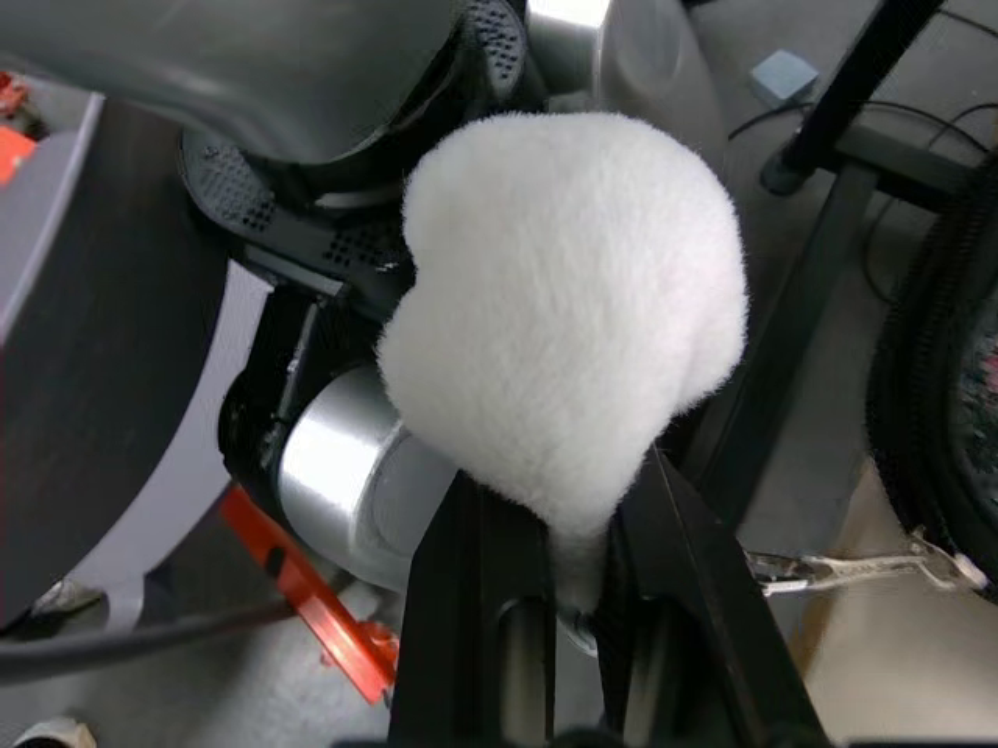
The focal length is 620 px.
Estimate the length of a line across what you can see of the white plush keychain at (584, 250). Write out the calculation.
Physical size ≈ 4.2 cm
Edges: (459, 466), (656, 128)
Size in pixels = sqrt((656 - 459)^2 + (466 - 128)^2) = 391 px
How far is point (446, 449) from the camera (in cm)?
7.0
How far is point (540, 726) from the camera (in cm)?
6.7
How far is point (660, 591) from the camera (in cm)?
6.2
